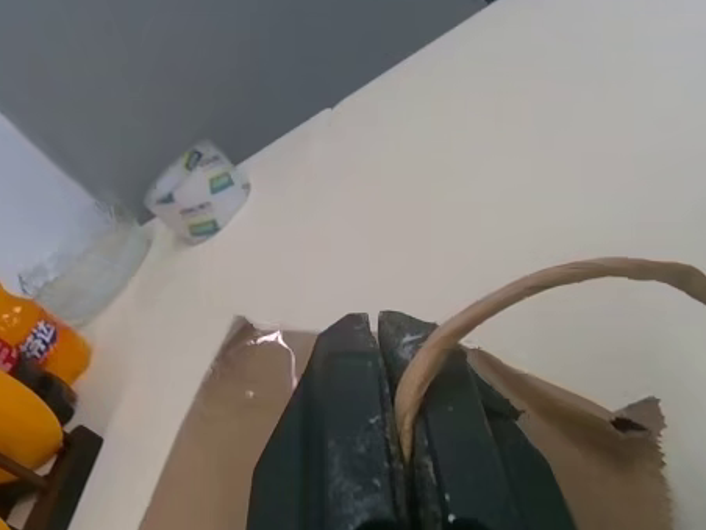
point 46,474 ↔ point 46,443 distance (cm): 3.5
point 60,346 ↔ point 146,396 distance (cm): 13.8
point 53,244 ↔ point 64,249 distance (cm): 1.7
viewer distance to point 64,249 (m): 0.724
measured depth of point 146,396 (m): 0.435
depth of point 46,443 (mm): 396
